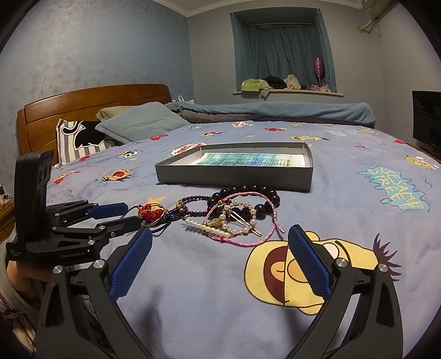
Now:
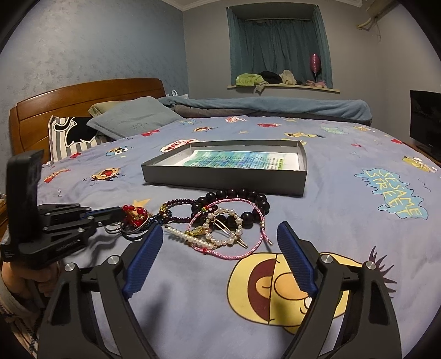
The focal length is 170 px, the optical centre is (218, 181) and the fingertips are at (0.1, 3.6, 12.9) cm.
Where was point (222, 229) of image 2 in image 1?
[238, 220]
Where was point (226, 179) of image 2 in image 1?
[237, 177]
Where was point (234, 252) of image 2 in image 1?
[249, 240]
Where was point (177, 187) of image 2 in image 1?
[190, 186]
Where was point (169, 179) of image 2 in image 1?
[183, 178]
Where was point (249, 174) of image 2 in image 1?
[259, 172]
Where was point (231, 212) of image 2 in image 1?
[246, 204]
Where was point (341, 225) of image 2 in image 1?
[346, 217]
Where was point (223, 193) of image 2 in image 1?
[235, 190]
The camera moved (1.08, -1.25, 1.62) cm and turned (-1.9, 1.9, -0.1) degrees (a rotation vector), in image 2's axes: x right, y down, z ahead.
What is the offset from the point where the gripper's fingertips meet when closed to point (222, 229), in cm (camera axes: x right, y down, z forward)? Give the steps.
Match in image 1: (238, 220)
Lens distortion: small
Without the rotation = (238, 220) rotated by (1.9, -1.9, 0.1) degrees = (232, 214)
Parallax in y = 214 - 229 = -15 px
Pixels from centre = 214 - 181 = 33 px
Depth = (focal length * move down - pixels from centre * move ahead) / parallax = (170 * (-1.25) - 33 * 1.62) / (-15) = (-212.5 - 53.46) / (-15) = -265.96 / (-15) = 17.7 cm
Right of the camera = (x - centre x) * depth / focal length = (222 - 218) * 17.7 / 170 = 0.4 cm
Down from the camera = (y - centre y) * depth / focal length = (229 - 181) * 17.7 / 170 = 5.0 cm
Offset = (right, down, depth) - fingertips = (0.4, 5.0, 17.7) - (0.1, 3.6, 12.9) = (0.3, 1.4, 4.8) cm
Between the fingers? no
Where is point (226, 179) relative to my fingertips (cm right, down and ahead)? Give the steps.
Match in image 1: (237, 177)
Lens distortion: small
Without the rotation = (237, 177) rotated by (1.9, -1.9, 0.1) degrees = (231, 171)
Parallax in y = 171 - 179 = -8 px, too small to triangulate
Depth ≈ 24.3 cm
Right of the camera = (x - centre x) * depth / focal length = (226 - 218) * 24.3 / 170 = 1.1 cm
Down from the camera = (y - centre y) * depth / focal length = (179 - 181) * 24.3 / 170 = -0.3 cm
Offset = (right, down, depth) - fingertips = (1.1, -0.3, 24.3) - (0.1, 3.6, 12.9) = (1.0, -3.9, 11.4) cm
Between the fingers? no
